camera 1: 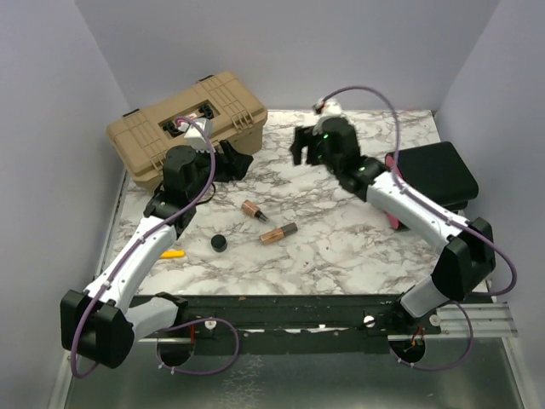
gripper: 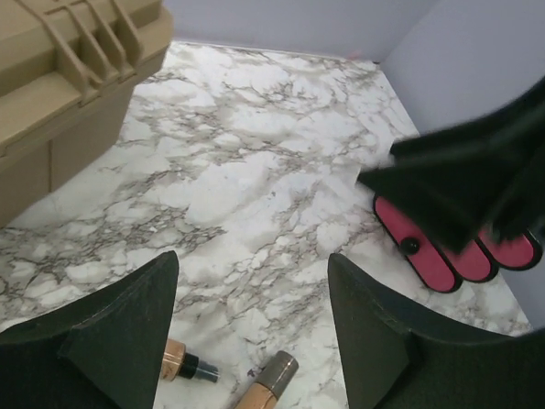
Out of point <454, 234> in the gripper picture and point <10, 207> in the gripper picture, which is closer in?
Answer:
Point <454, 234> in the gripper picture is closest.
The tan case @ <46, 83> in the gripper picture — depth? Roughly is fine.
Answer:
Looks like 226 mm.
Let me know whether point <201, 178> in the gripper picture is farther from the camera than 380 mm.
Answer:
yes
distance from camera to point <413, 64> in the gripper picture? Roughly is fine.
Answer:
840 mm or so.
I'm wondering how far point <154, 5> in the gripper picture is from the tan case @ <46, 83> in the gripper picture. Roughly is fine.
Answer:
Somewhere around 105 mm.
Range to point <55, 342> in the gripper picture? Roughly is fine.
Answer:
Approximately 64 mm.
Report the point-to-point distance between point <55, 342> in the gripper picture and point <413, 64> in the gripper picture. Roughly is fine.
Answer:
approx 927 mm
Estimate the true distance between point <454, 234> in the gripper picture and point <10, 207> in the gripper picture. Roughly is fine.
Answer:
Around 364 mm.
